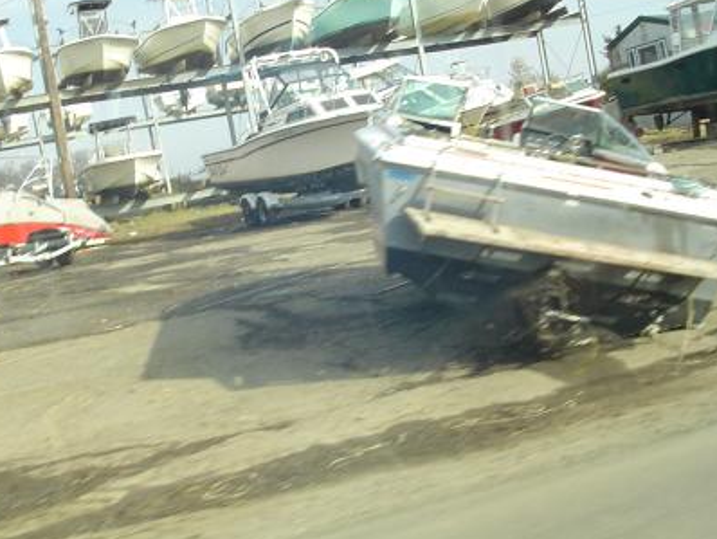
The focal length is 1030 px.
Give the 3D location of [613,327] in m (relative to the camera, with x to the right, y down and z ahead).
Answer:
(1.96, 0.44, 8.03)

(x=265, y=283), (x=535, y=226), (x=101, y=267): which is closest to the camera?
(x=535, y=226)

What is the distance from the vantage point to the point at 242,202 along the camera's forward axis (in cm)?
2232

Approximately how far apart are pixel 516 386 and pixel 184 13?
26927 millimetres

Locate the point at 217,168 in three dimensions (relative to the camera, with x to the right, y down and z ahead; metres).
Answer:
(-3.33, -2.38, 24.16)

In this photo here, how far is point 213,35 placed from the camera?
3132 cm

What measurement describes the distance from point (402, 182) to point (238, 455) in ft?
7.46

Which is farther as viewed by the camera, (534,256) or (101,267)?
(101,267)

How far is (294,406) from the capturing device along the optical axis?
7.34 meters

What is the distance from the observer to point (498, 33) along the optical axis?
3522cm

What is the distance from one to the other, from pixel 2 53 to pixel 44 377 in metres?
23.6

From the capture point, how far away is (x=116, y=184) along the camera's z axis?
32.3 meters

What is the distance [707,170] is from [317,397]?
1297 cm

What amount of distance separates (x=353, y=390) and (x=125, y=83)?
25752 millimetres

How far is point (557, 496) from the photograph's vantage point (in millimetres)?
5105

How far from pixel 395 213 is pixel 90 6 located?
1030 inches

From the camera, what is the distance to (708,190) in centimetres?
777

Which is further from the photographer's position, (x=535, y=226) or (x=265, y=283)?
(x=265, y=283)

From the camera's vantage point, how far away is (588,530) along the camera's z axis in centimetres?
461

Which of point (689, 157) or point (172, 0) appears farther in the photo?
point (172, 0)

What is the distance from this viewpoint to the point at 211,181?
24809 mm

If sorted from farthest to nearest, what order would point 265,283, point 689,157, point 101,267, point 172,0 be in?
point 172,0 → point 689,157 → point 101,267 → point 265,283

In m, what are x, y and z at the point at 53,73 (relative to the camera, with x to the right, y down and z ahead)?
(-8.17, -5.25, 27.23)
